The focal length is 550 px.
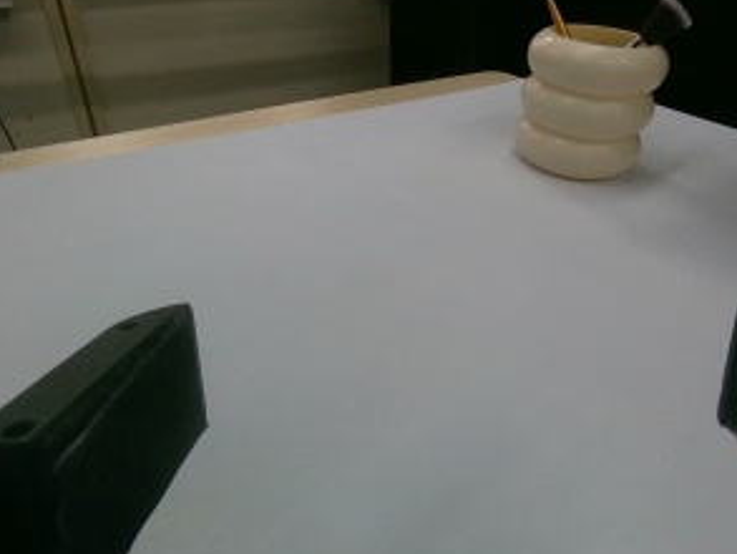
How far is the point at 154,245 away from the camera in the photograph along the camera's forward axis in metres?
0.32

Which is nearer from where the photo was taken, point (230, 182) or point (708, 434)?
point (708, 434)

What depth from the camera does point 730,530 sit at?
182mm

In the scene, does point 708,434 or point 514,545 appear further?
point 708,434

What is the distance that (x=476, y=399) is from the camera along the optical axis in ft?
0.76

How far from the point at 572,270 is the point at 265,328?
0.586ft

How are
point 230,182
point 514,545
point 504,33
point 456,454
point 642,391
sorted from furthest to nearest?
point 504,33 → point 230,182 → point 642,391 → point 456,454 → point 514,545

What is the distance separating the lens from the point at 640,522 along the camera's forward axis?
0.18 metres

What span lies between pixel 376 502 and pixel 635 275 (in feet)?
0.70

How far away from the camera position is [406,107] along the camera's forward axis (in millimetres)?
554

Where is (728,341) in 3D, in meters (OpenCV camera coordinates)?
(0.184, 0.033, 0.265)

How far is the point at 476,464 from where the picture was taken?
20.3cm

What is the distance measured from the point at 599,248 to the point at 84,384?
0.33 metres

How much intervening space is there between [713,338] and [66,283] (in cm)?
33.4

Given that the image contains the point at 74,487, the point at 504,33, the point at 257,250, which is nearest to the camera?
the point at 74,487

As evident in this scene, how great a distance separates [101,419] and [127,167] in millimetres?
382

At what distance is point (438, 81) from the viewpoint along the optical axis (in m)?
0.70

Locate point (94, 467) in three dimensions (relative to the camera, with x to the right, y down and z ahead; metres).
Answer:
(-0.032, 0.022, 0.066)

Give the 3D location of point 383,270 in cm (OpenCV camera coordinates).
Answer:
(0.9, -0.3, 30.8)

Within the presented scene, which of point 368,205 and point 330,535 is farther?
point 368,205

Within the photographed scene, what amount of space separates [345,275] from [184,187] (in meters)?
0.15

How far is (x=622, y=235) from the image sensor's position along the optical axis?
0.35 meters

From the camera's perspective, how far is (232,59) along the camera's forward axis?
5.207ft
